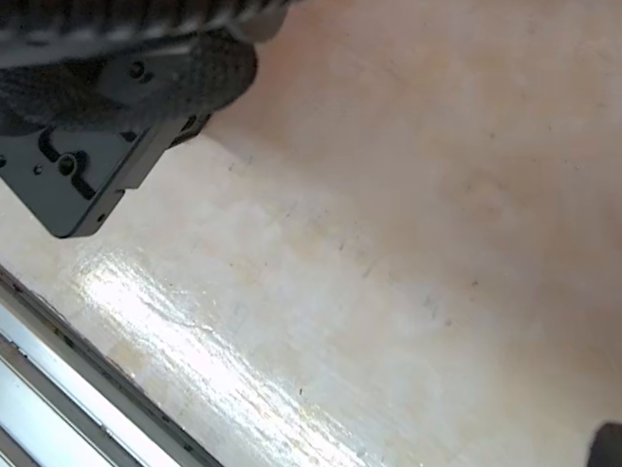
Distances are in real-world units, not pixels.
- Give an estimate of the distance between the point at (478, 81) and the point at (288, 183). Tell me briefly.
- That's roughly 8.7 centimeters.
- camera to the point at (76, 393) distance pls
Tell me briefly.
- About 28.9 centimeters.
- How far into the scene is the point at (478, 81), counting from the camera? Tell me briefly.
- Around 25.8 centimeters.
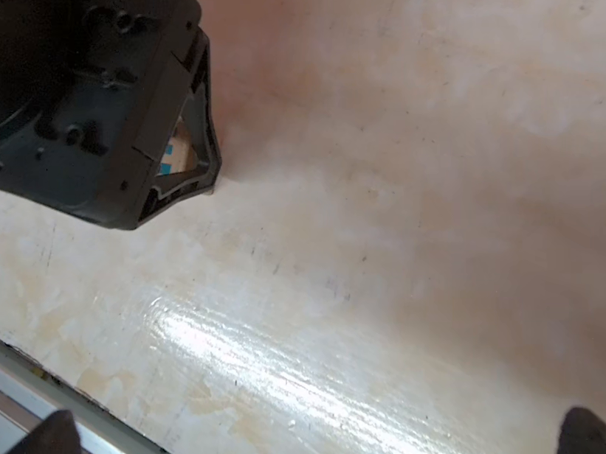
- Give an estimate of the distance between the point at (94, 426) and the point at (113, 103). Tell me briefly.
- That's roughly 18.2 centimeters.
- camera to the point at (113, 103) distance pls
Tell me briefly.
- About 13.0 centimeters.
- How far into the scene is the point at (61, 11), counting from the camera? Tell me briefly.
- Around 12.7 centimeters.
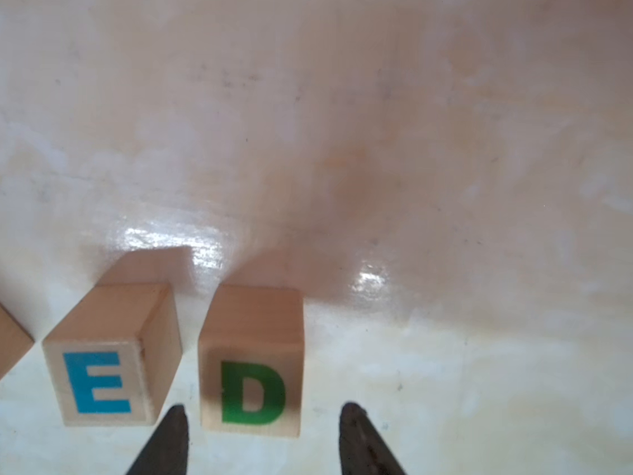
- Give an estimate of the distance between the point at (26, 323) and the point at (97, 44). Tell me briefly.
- That's roughly 9.7 centimeters.
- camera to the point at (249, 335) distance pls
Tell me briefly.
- About 10.3 centimeters.
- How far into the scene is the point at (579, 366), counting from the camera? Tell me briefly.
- Around 14.7 centimeters.
